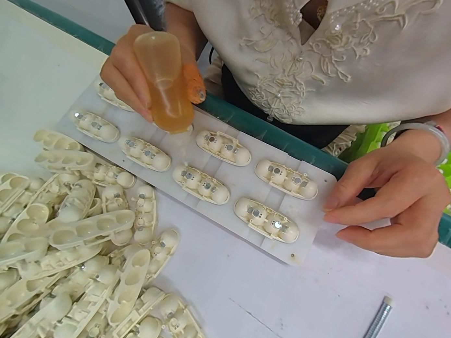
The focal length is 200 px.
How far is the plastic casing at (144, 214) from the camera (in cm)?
21.4
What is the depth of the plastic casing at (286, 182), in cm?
19.7
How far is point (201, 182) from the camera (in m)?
0.193
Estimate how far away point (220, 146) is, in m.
0.201
